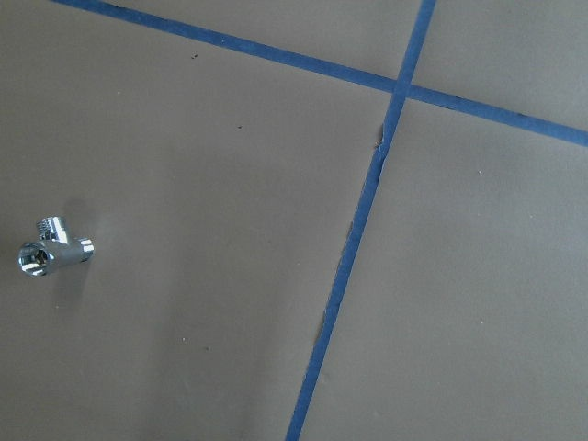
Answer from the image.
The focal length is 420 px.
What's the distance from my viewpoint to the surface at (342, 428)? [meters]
0.333 meters.
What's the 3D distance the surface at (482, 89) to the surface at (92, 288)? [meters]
0.341 meters.
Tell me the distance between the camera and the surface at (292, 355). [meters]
0.334 meters.
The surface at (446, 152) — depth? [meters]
0.315 meters.
